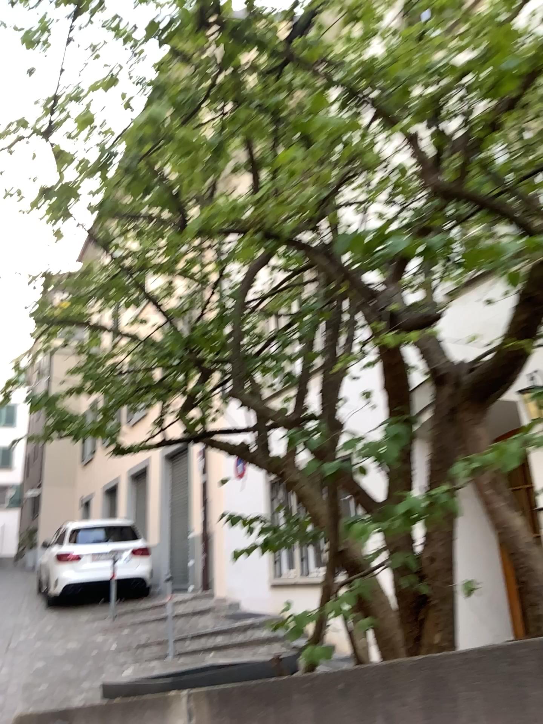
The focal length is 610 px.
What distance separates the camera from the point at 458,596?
158 centimetres

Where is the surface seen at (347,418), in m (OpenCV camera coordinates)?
(0.37, 0.29, 3.01)

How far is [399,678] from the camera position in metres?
1.19

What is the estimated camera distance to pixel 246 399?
2227 millimetres

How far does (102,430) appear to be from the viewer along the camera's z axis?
2.64 m

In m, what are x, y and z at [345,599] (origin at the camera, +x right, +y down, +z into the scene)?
(0.24, 0.80, 2.02)

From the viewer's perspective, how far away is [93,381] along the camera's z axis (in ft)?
8.15

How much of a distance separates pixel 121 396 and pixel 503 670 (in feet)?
6.05

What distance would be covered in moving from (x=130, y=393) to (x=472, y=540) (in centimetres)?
149

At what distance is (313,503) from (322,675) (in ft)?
3.07

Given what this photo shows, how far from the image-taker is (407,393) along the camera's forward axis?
5.77ft

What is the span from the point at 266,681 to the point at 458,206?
144 centimetres

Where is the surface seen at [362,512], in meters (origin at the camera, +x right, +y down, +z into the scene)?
(0.29, 0.50, 1.98)

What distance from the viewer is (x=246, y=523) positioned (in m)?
2.38

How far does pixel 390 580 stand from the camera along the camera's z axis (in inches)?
73.0

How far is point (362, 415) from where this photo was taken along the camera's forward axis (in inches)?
118
